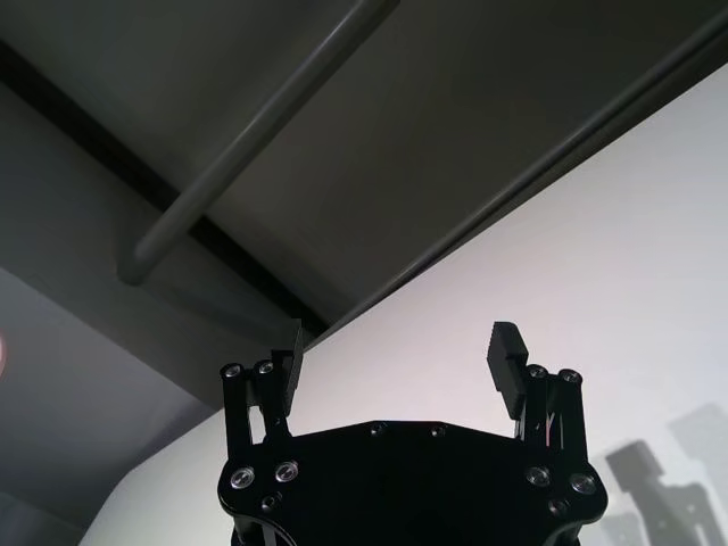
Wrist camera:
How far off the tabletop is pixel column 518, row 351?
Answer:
9.8cm
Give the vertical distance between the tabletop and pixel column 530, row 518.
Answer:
11.5cm
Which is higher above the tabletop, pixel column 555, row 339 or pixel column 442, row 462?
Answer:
pixel column 442, row 462
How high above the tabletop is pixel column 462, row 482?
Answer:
12.4cm
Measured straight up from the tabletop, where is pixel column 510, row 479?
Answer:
11.6cm
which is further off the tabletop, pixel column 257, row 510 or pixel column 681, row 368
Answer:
pixel column 257, row 510
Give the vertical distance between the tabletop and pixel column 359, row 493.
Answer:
13.9cm
